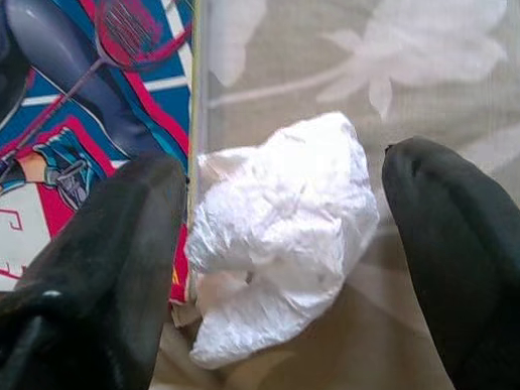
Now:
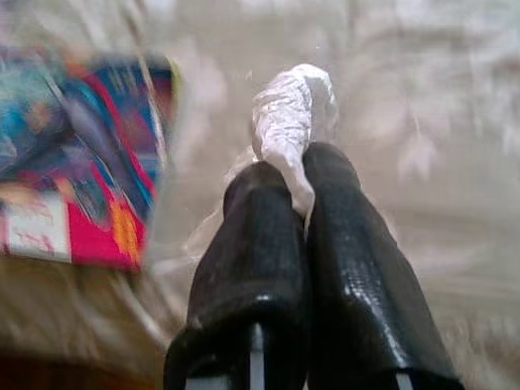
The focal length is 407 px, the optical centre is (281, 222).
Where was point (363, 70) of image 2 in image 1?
out of view
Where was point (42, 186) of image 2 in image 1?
[2, 178]
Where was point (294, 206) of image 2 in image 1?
moved
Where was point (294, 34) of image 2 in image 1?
out of view
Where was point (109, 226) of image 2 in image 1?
hidden
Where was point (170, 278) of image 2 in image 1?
hidden
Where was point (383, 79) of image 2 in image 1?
out of view
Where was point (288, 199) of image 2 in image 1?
moved
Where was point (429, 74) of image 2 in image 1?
out of view
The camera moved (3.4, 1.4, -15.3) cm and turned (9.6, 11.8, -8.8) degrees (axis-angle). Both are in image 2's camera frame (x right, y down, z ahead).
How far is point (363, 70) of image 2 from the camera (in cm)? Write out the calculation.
Same point in image 1: out of view, so can't triangulate
Depth ≈ 31.2 cm
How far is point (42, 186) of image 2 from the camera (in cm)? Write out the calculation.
Same point in image 1: (2, 178)
Lens distortion: small
With the camera's turn undone = (2, 178) rotated by (-9.6, -11.8, 8.8) degrees = (-131, 188)
Parallax in x = -131 − 42 = -173 px
Pixels from centre = -131 − 281 = -412 px
Depth = (focal length × move right − pixels from centre × move ahead) / parallax = (407 × 3.4 − (-412) × (-15.3)) / (-173) = (1383.8 − 6303.6) / (-173) = -4919.8 / (-173) = 28.4 cm
